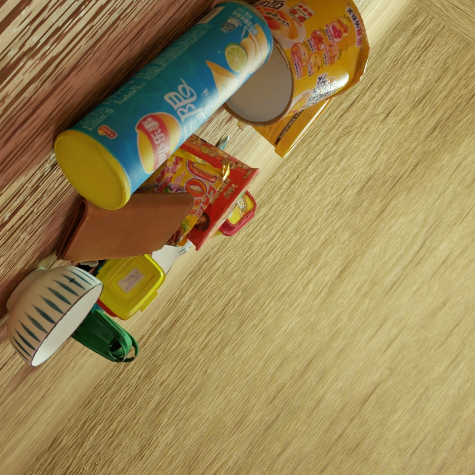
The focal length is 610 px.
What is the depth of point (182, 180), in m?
0.695
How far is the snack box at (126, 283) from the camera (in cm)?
83.3
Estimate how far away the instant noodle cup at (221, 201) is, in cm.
81.5
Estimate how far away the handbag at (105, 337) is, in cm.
110.2
